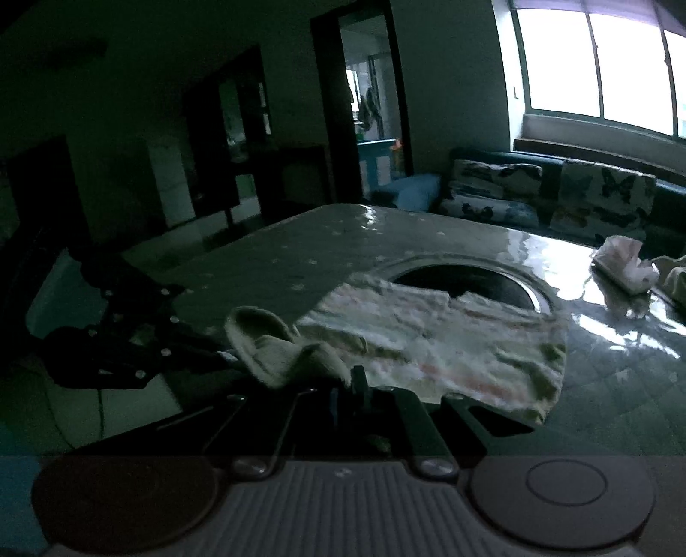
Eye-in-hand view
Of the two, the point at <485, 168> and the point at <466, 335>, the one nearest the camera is the point at <466, 335>.
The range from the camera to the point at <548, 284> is 1.4 feet.
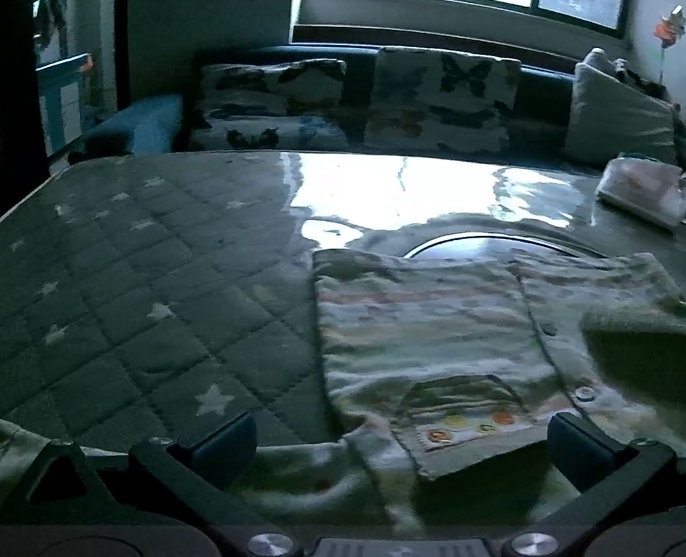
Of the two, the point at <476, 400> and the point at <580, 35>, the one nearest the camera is the point at <476, 400>.
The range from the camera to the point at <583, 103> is 5.5 feet.
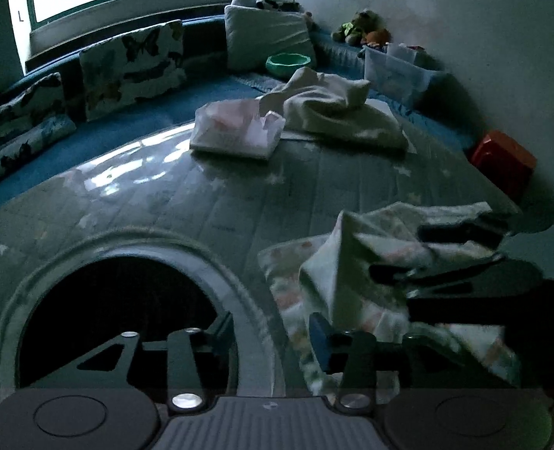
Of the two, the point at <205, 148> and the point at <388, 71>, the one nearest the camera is the point at <205, 148>.
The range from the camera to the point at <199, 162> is 1.3 feet.
